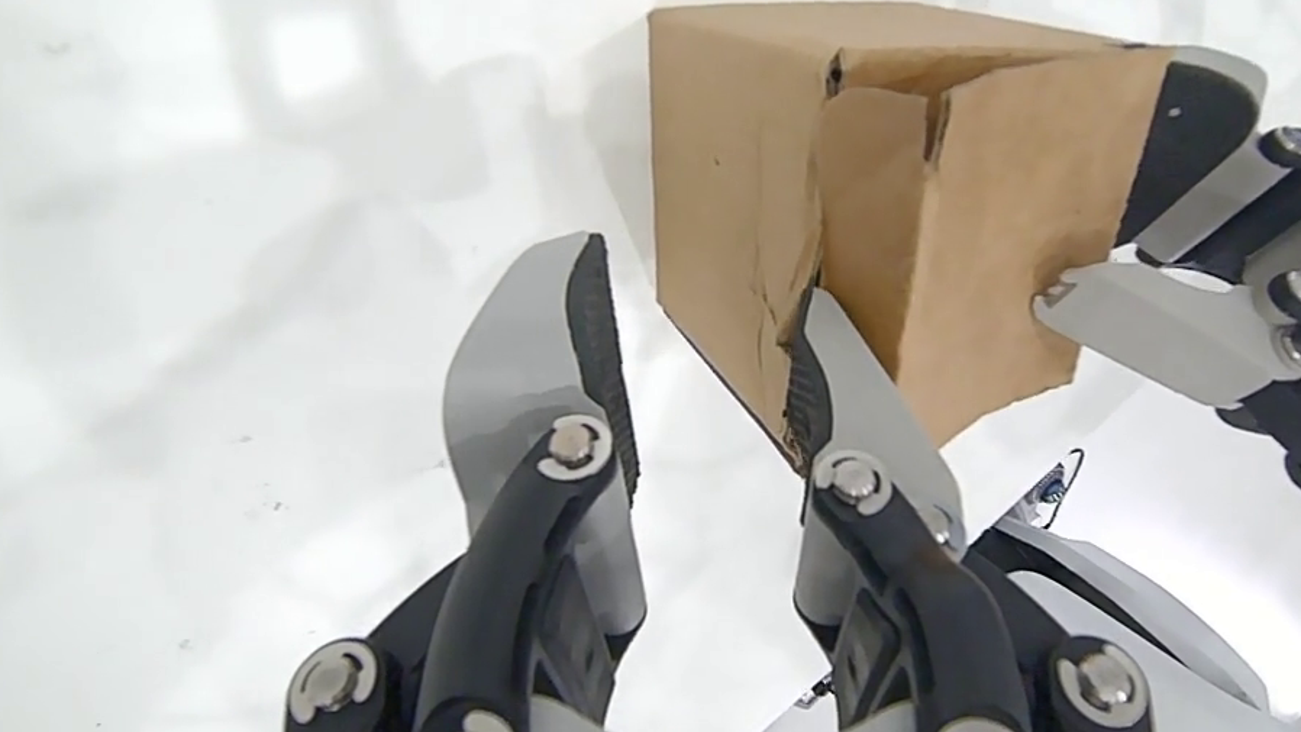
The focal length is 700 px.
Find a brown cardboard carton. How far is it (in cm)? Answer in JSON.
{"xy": [935, 164], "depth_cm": 11.2}
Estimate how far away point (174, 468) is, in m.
0.166
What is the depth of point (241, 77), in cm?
13.5
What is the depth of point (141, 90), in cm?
12.8
